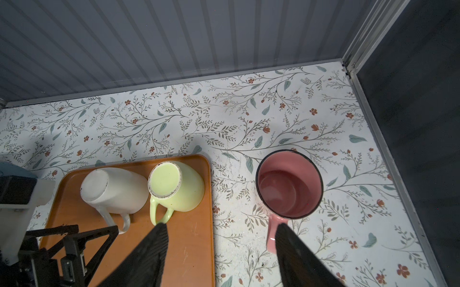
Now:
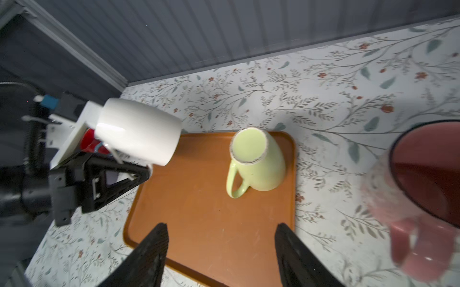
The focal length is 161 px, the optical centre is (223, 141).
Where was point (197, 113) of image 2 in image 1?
[115, 140]
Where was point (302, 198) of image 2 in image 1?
[218, 209]
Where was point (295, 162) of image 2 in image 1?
[210, 180]
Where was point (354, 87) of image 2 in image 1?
[247, 113]
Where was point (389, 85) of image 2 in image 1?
[266, 112]
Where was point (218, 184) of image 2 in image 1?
[145, 214]
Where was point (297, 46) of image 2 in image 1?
[206, 74]
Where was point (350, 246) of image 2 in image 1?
[251, 237]
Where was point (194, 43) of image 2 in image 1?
[101, 64]
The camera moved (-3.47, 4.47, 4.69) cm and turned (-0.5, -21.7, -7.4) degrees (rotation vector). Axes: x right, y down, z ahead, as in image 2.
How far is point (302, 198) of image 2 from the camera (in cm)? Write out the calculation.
Match in image 1: (218, 209)
Lens distortion: small
Without the rotation = (218, 209) rotated by (0.5, 21.7, 7.4) degrees = (272, 214)
Parallax in x = 272 − 302 = -30 px
Pixels from centre = 272 − 223 = 49 px
Depth = (focal length × move right − pixels from centre × move ahead) / parallax = (161 × (-3.47) − 49 × 4.69) / (-30) = (-558.67 − 229.81) / (-30) = -788.48 / (-30) = 26.3 cm
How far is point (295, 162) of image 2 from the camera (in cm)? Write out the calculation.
Match in image 1: (210, 180)
Lens distortion: small
Without the rotation = (210, 180) rotated by (0.5, 21.7, 7.4) degrees = (267, 182)
Parallax in x = 267 − 295 = -28 px
Pixels from centre = 267 − 223 = 44 px
Depth = (focal length × move right − pixels from centre × move ahead) / parallax = (161 × (-3.47) − 44 × 4.69) / (-28) = (-558.67 − 206.36) / (-28) = -765.03 / (-28) = 27.3 cm
